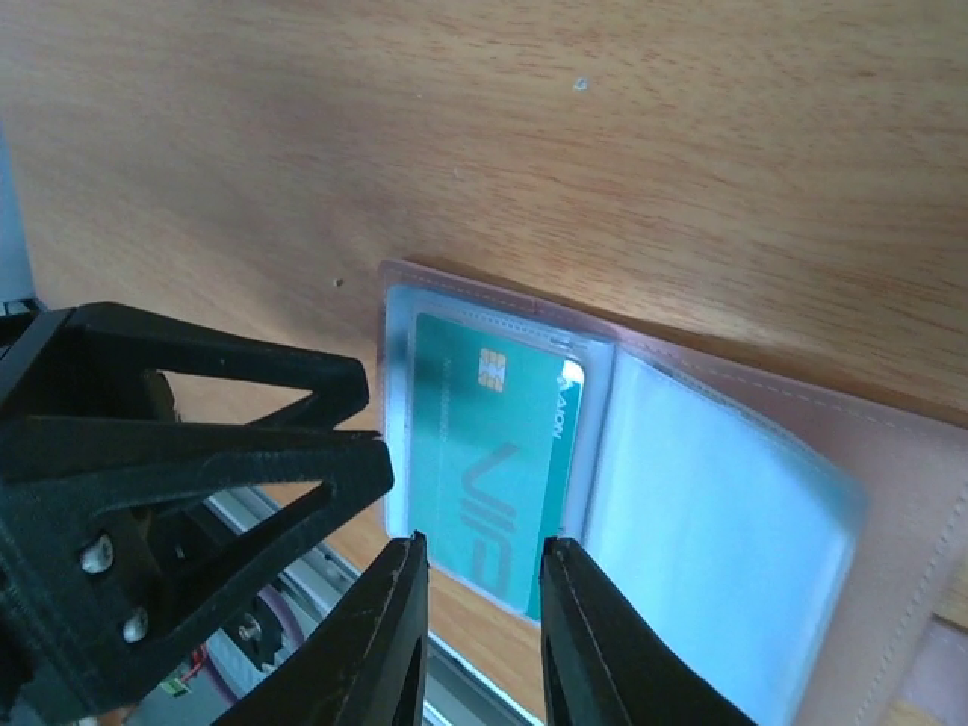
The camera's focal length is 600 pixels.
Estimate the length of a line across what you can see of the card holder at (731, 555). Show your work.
Actual size ≈ 14.7 cm
Edge pixels: (386, 430), (934, 598)
Apparent size = √((934 - 386)² + (598 - 430)²) = 573 px
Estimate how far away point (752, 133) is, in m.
0.117
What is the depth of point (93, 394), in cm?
16.1
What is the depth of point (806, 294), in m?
0.118
